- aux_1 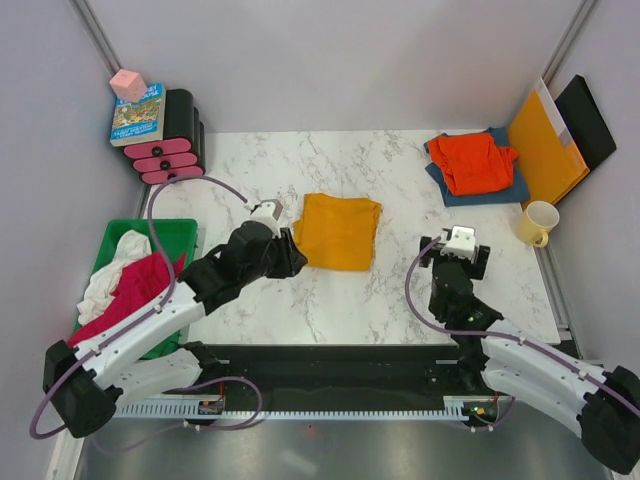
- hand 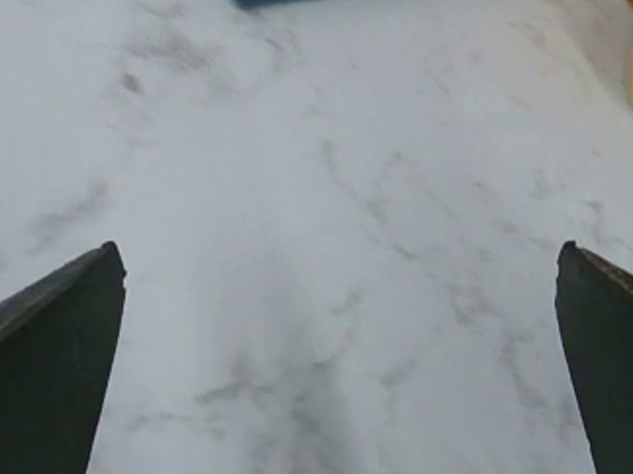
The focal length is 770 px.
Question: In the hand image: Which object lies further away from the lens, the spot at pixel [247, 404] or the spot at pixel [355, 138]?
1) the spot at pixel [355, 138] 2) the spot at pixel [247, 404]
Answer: 1) the spot at pixel [355, 138]

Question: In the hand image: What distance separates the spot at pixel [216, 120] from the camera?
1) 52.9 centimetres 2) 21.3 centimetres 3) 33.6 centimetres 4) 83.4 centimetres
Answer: 3) 33.6 centimetres

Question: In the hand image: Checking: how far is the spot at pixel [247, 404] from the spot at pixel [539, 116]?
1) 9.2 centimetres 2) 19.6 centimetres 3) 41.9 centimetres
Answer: 2) 19.6 centimetres

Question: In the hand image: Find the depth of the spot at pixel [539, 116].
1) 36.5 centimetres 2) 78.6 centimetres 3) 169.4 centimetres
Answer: 1) 36.5 centimetres

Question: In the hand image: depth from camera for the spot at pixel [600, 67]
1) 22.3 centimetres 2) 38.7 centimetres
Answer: 2) 38.7 centimetres

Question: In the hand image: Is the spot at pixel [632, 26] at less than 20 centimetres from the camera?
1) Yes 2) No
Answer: 2) No

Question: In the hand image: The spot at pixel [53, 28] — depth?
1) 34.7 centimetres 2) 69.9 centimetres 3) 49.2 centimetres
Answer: 1) 34.7 centimetres

